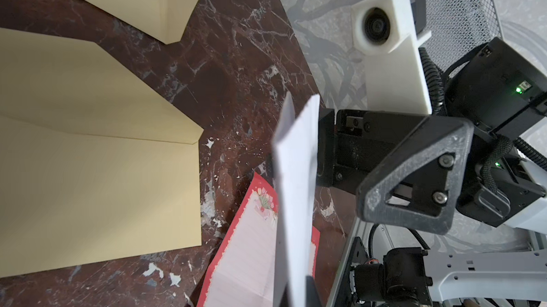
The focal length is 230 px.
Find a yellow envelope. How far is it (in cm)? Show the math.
Position in the image: (88, 150)
Edge pixels: (88, 41), (88, 262)
Apparent span = 262 - 41 = 221 px
Real span ≈ 17.7 cm
Distance = focal length · real span / apparent span = 230 · 17.7 / 221 = 18.4 cm
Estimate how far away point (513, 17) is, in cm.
48.0
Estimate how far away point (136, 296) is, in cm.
18.7
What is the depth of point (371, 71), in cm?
17.9
